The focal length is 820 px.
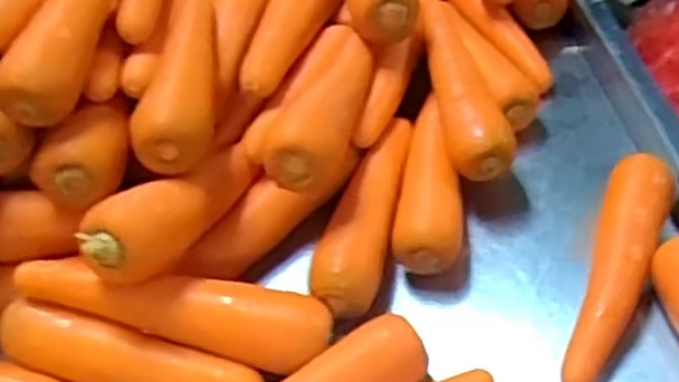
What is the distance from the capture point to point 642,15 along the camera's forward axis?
1851 mm

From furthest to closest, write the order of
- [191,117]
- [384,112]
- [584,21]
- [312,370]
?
[584,21] → [384,112] → [191,117] → [312,370]

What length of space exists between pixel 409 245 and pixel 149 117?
0.180 meters

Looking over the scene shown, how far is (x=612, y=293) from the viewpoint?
49.0 centimetres

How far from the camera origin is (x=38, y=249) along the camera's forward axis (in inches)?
22.78

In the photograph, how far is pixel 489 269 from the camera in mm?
566

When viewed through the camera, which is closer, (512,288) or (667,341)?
(667,341)

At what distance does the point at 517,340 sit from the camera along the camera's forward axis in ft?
1.766

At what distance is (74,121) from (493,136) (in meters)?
0.280

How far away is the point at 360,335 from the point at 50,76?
249 millimetres

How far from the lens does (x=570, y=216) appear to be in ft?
1.938

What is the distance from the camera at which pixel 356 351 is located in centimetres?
48.6

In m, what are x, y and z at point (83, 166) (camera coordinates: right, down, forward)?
(-0.158, -0.015, 0.544)

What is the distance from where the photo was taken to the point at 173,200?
20.40 inches

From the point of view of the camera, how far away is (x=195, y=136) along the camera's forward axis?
53.1 cm

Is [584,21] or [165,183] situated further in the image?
[584,21]

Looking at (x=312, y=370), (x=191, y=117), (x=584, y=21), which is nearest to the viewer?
(x=312, y=370)

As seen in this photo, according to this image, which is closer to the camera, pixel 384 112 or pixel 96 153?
pixel 96 153

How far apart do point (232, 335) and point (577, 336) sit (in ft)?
0.691

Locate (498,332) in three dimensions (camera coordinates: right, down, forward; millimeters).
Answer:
(107, 95, 544)

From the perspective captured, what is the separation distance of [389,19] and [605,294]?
27.0 cm

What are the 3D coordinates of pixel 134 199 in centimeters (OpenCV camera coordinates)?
(-11.9, 0.5, 50.6)

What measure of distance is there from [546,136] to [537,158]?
0.096ft
